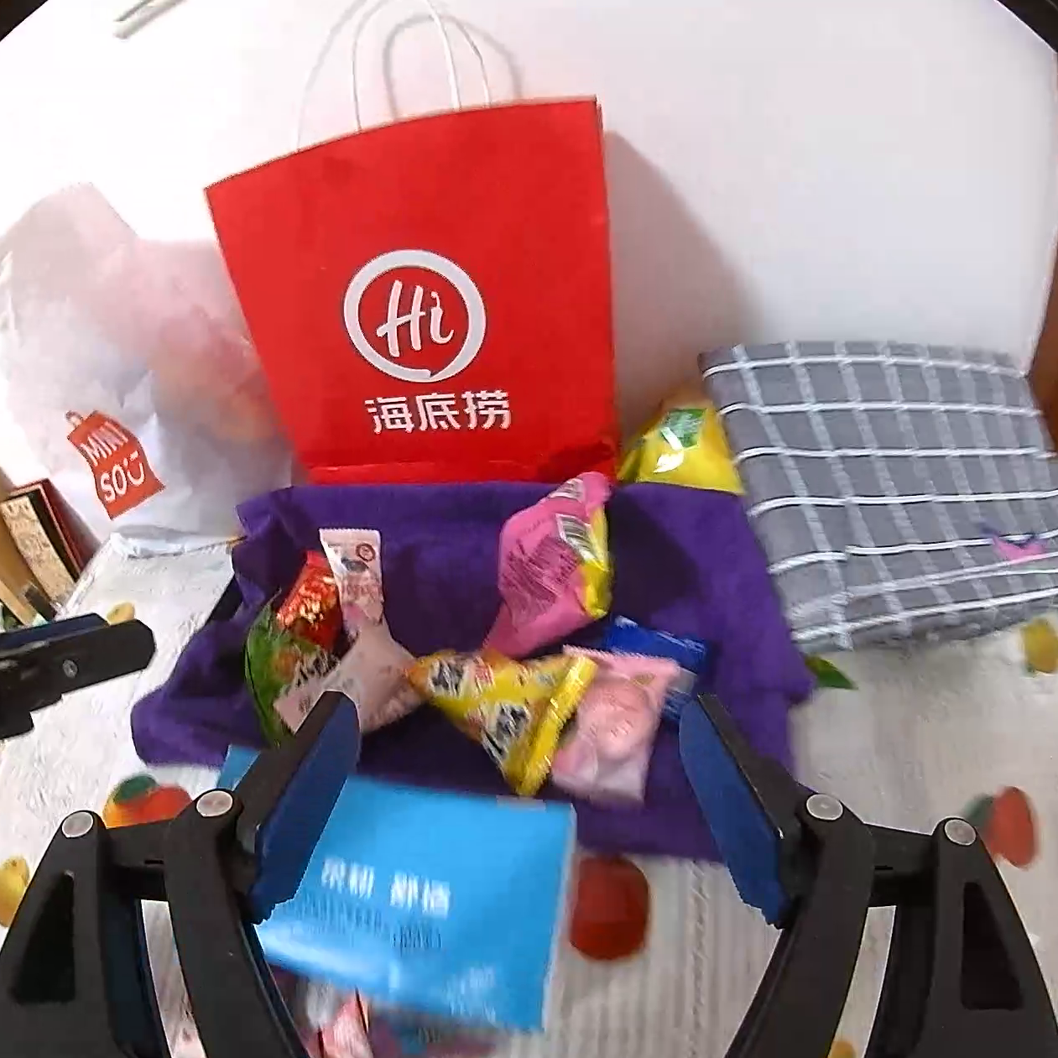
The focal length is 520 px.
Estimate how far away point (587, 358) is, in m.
0.278
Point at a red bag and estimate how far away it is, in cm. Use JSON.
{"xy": [423, 272], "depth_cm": 24.4}
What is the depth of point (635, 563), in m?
0.322
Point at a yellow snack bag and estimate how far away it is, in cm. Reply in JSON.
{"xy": [516, 707], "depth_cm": 22.0}
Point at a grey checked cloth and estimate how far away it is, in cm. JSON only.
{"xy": [908, 507], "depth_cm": 28.2}
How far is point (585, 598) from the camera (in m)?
0.254
